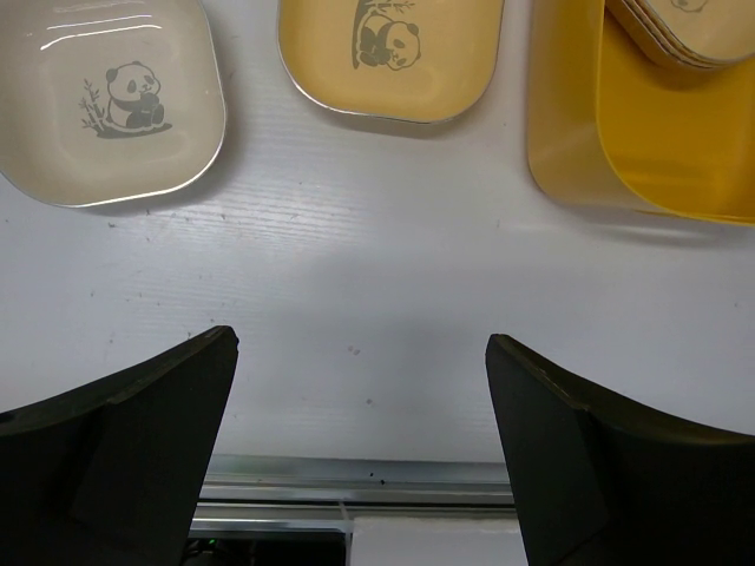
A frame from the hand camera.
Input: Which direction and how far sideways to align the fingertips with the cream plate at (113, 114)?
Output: Estimate: 7 inches to the left.
